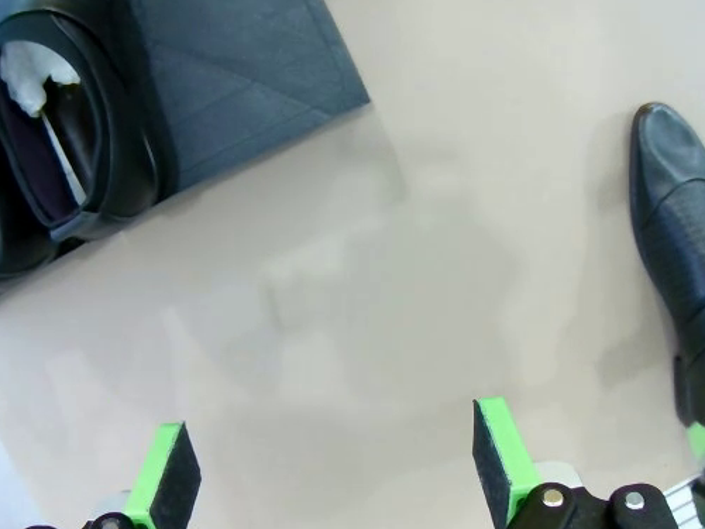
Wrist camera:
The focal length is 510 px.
How far are point x=26, y=263 and point x=138, y=55 from each other? Use metres. Roughly is fine.
0.15 m.
dist point x=95, y=215 to point x=506, y=303? Use metres. Roughly is fine.
0.28 m.
distance camera point x=573, y=48
Use metres. Roughly is fine.
0.34 m.
